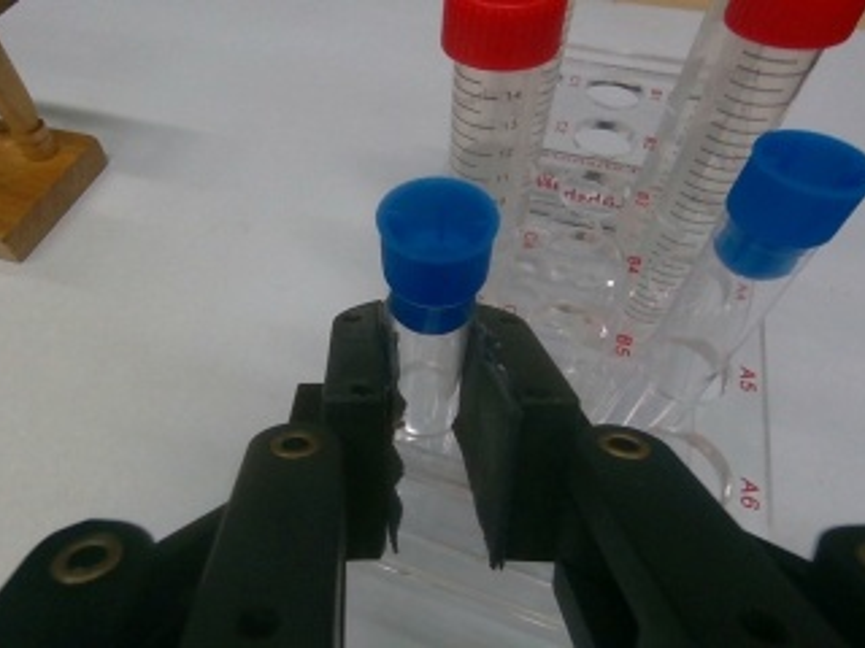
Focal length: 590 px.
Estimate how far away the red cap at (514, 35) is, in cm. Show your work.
Real size ~ 1.9 cm
Edges: (444, 35), (560, 35)
Apparent size = 560 - 444 = 116 px
Distance = focal length * real size / apparent size = 590 * 1.9 / 116 = 9.7 cm
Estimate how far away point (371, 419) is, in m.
0.075
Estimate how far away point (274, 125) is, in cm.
28.9
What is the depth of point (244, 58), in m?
0.328
